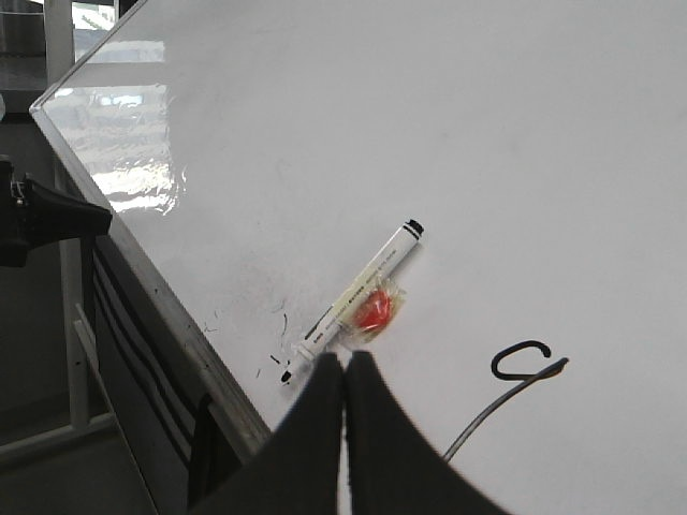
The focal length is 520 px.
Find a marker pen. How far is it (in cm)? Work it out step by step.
Location: (409, 233)
Opposite edges: (281, 379), (418, 223)
Span in pixels = sqrt((418 - 281)^2 + (379 - 223)^2) = 208 px
Physical span: about 14.2 cm
Distance = focal length * physical span / span in pixels = 520 * 14.2 / 208 = 35.5 cm
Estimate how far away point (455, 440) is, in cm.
29.1
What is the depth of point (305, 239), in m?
0.421
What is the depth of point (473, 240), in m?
0.346
